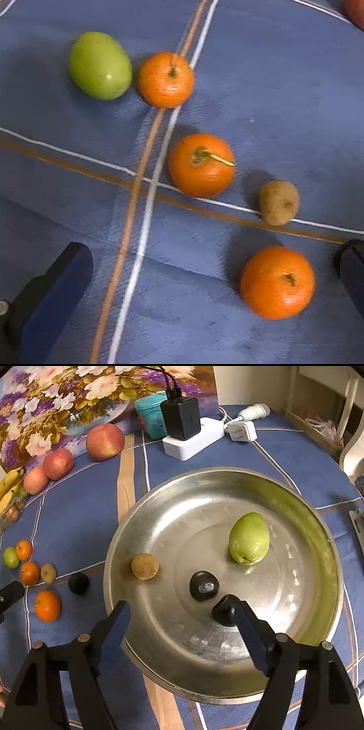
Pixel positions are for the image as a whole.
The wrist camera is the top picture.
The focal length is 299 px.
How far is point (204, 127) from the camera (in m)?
0.20
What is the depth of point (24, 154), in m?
0.17
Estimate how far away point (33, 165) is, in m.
0.16
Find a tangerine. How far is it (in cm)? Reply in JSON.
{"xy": [277, 283], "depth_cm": 13.6}
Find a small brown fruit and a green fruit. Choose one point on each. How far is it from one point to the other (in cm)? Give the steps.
Small brown fruit: pixel (278, 203), depth ~ 16.5 cm
Green fruit: pixel (99, 65), depth ~ 17.0 cm
Gap in the image plane ~ 13.5 cm
Depth gap = 17.0 - 16.5 = 0.5 cm
Total distance = sqrt(gap in the image plane**2 + depth gap**2) = sqrt(13.5**2 + 0.5**2) = 13.5 cm
